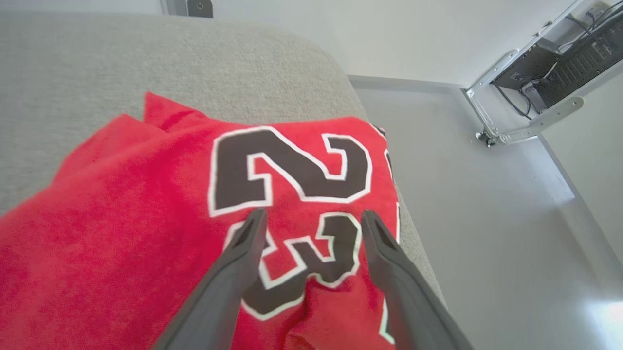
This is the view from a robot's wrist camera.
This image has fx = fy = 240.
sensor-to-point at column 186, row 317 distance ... 2.4 in
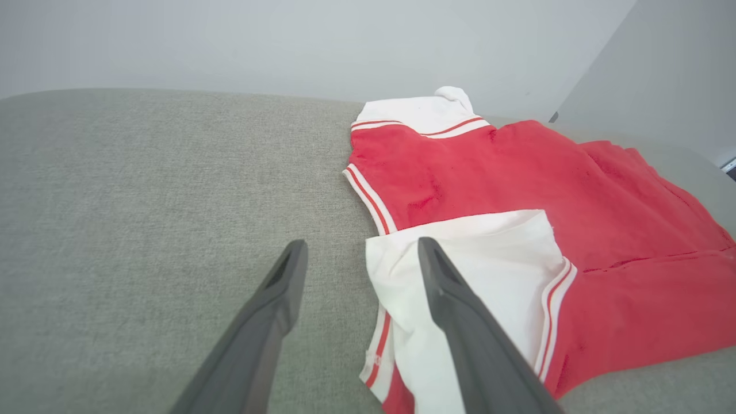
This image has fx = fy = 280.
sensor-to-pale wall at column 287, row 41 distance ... 17.4 in
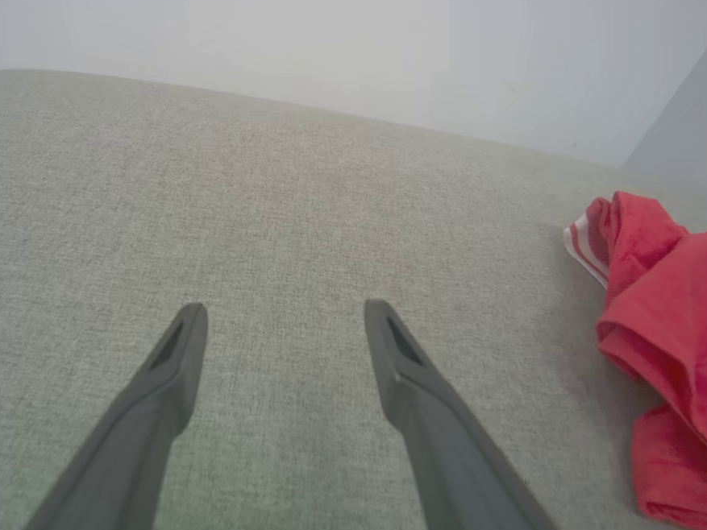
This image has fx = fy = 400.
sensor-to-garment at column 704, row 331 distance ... 7.6 in
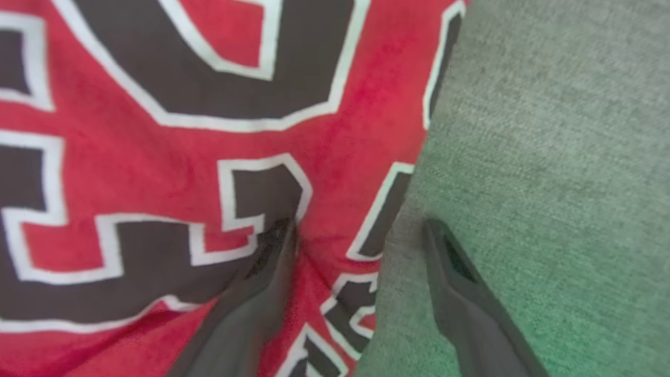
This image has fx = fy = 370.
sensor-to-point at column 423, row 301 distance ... 3.6 in
